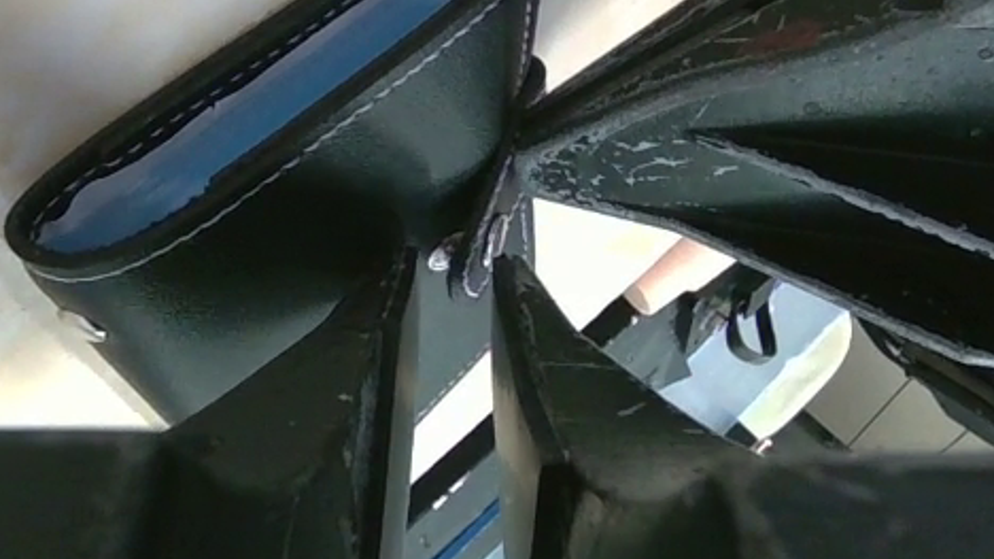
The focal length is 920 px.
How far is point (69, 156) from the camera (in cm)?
11.0
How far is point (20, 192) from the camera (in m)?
0.11
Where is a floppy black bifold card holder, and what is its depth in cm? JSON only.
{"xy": [204, 262], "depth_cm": 11.2}
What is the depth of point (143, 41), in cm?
10.8
